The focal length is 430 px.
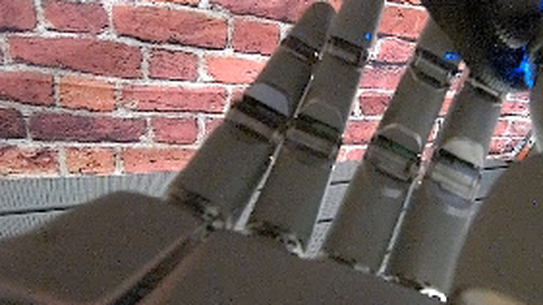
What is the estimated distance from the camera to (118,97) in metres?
0.883

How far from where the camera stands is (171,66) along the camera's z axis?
0.856 metres

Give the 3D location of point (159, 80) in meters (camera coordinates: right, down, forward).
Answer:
(-0.193, -0.123, 0.869)

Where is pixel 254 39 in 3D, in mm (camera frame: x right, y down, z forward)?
(-24, -196, 844)

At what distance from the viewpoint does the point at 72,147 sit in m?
0.932

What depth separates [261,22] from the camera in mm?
826

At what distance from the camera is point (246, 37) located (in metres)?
0.840

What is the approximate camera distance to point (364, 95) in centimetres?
96.8

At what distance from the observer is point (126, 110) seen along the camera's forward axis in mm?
900

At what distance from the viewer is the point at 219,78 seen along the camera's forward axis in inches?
34.67

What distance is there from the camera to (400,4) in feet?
2.740

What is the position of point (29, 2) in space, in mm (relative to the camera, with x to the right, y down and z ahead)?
(-347, -208, 763)
